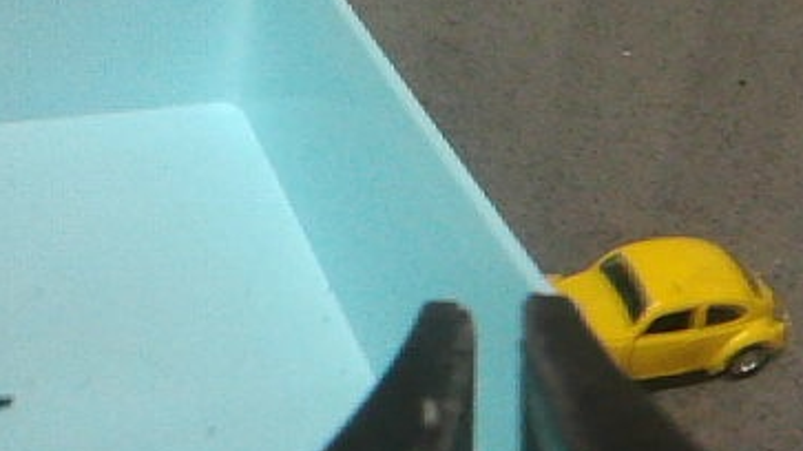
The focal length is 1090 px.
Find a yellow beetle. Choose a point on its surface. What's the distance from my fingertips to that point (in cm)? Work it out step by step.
Where the fingertips would meet: at (489, 429), depth ≈ 11.6 cm
Yellow beetle: at (671, 306), depth ≈ 38.7 cm
Ahead = object depth − fingertip depth = 38.7 − 11.6 = 27.1 cm
Right of the fingertips ≈ 6.4 cm
Down from the fingertips ≈ 3.3 cm
Straight-line distance = √(ahead² + right² + down²) = √(27.1² + 6.4² + 3.3²) = 28.0 cm
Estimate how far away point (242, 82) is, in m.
0.484
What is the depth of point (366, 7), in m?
0.606
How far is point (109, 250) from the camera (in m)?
0.401
